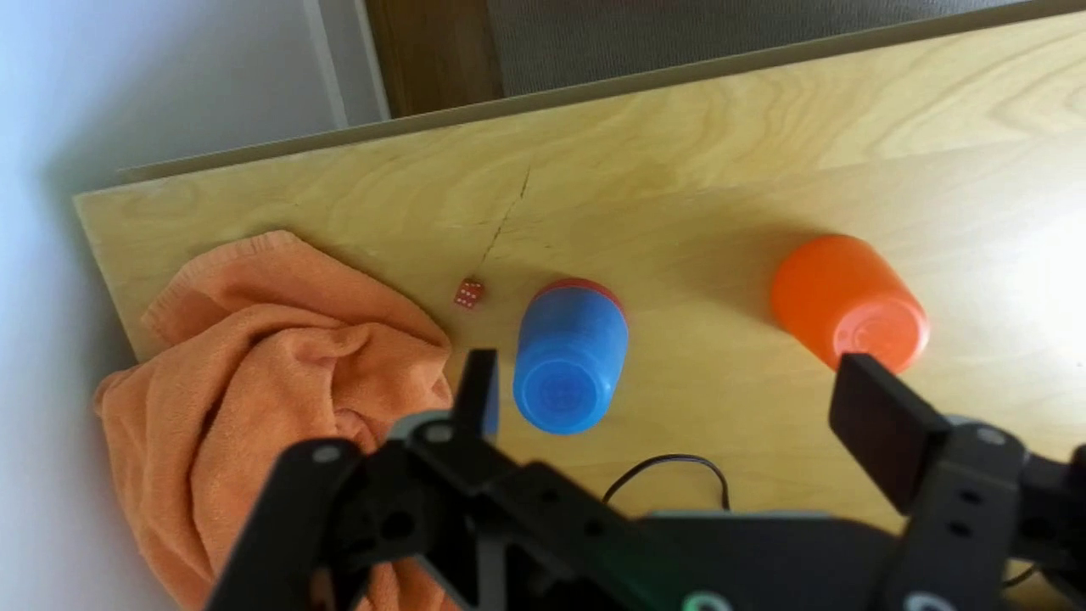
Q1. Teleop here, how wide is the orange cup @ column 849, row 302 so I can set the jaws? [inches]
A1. 2.6 in.

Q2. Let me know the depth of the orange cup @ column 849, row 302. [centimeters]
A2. 33.4 cm.

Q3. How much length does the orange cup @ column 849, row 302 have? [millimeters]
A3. 102 mm.

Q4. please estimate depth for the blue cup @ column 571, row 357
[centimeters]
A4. 34.6 cm.

